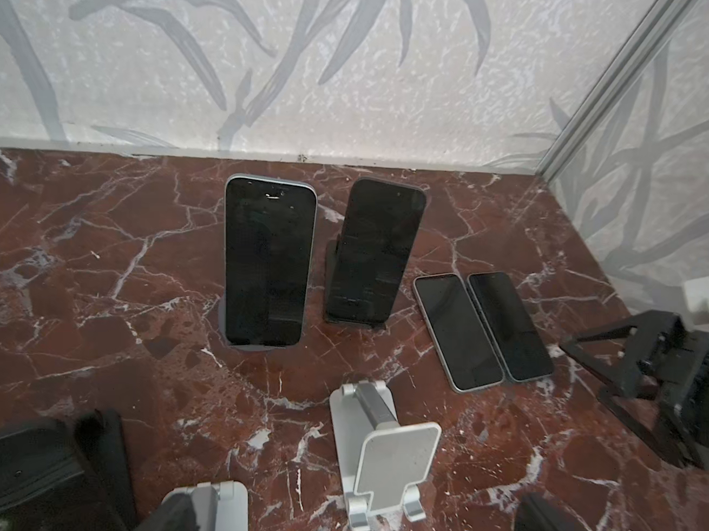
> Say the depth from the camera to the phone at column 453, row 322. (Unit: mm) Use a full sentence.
From the viewpoint of this photo, the phone at column 453, row 322 is 451 mm away.
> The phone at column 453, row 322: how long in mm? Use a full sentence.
At its longest, the phone at column 453, row 322 measures roughly 147 mm.
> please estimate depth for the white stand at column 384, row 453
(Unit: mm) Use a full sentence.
Judging by eye, the white stand at column 384, row 453 is 279 mm from the camera.
